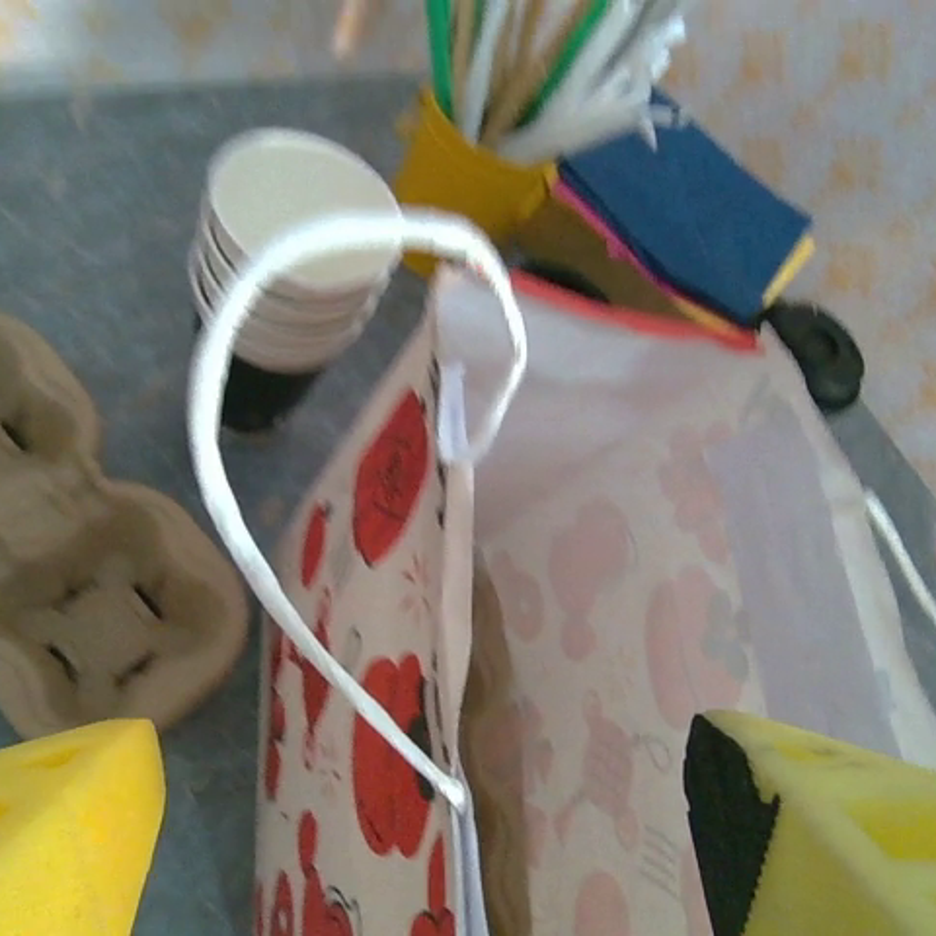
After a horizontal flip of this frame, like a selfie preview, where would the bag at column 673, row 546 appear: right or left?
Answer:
left
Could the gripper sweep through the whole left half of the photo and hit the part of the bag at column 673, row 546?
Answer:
no
